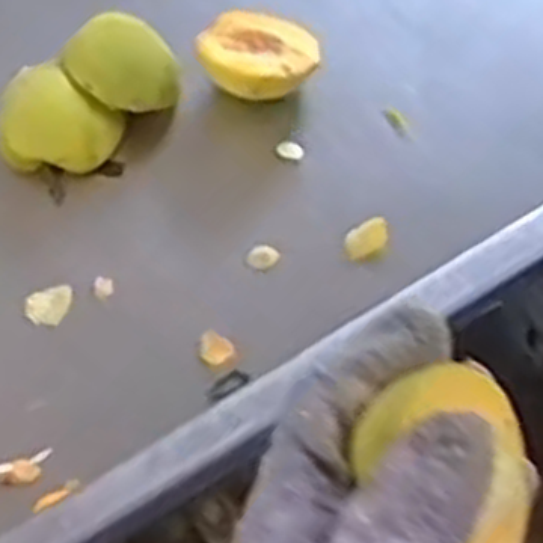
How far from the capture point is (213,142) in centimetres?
58.8

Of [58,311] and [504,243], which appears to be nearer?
[504,243]

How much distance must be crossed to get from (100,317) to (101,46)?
132 mm

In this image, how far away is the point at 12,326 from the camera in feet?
1.815

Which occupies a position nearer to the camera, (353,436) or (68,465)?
(353,436)

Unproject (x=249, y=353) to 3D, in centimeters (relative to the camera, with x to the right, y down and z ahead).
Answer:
(-0.9, 3.6, 53.5)

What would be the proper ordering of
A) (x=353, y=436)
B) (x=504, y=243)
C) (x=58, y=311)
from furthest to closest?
(x=58, y=311), (x=504, y=243), (x=353, y=436)

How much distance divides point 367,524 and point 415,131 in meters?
0.307

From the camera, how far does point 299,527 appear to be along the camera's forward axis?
0.328m

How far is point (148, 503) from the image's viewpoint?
1.478 ft

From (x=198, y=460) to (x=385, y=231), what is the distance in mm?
159

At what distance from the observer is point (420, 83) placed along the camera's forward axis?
0.592 m

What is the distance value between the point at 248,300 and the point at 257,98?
103 mm

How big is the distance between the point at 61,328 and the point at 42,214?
2.43 inches

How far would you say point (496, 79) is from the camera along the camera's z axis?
0.593 metres

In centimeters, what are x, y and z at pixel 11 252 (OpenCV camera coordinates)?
(-12.0, -0.9, 56.5)

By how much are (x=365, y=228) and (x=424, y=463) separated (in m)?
0.250

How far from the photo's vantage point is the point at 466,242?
55.0cm

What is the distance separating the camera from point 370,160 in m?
0.577

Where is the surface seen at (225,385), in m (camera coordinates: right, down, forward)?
(-0.020, 0.049, 0.522)

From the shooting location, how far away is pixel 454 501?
0.313 metres

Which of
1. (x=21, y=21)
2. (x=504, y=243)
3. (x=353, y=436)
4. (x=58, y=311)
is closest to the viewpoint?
(x=353, y=436)
